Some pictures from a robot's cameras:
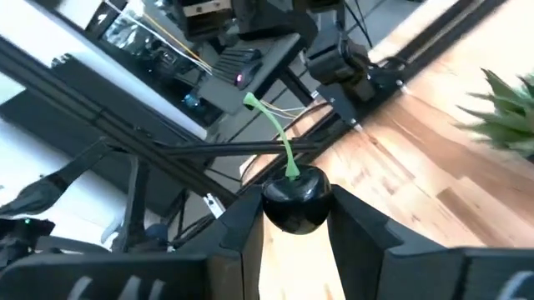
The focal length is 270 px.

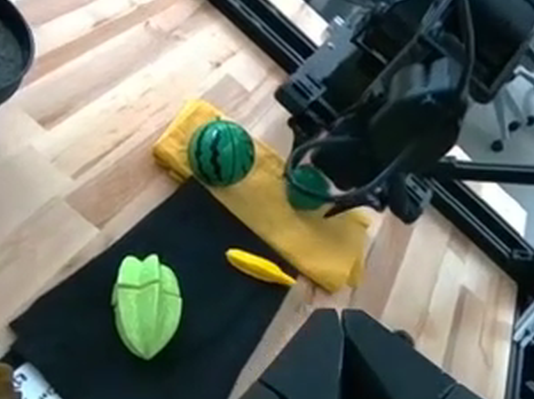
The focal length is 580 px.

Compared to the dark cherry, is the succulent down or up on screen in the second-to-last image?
Up
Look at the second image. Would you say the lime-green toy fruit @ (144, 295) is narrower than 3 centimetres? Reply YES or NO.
NO
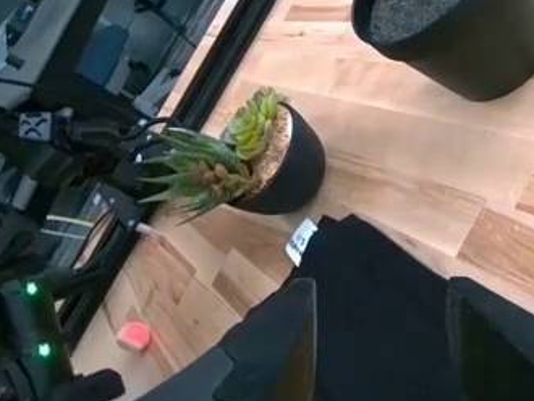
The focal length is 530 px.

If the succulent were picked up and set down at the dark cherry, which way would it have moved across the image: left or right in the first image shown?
Left
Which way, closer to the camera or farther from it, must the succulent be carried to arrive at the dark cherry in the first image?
Closer
